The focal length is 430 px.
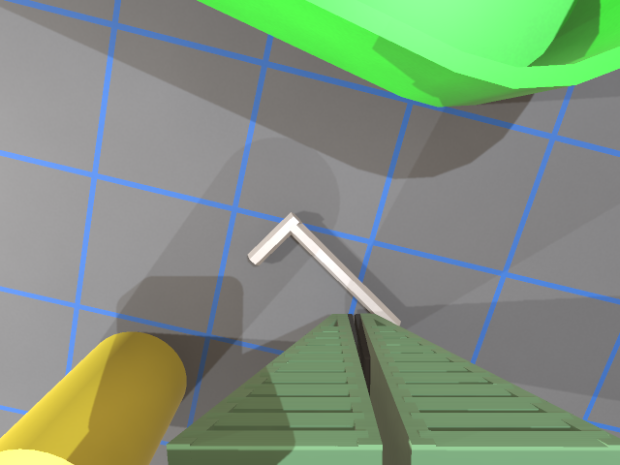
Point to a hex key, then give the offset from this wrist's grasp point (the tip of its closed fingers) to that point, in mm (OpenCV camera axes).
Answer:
(324, 259), offset (-9, -24, -5)

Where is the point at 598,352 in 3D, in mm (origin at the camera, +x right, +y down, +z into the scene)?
(90, 37, 135)

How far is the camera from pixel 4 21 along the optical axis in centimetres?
11.6

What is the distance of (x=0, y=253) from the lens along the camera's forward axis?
0.427 feet

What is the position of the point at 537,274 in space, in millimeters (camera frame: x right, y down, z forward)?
(68, 13, 130)

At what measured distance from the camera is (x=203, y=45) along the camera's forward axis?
11.7cm

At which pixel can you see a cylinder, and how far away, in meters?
[103,408], 0.100 meters

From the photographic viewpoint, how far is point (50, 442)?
0.087m

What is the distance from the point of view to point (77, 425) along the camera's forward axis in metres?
0.093

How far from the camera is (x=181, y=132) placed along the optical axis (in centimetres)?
12.2

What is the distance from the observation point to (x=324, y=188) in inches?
4.91

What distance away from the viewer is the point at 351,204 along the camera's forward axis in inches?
4.95
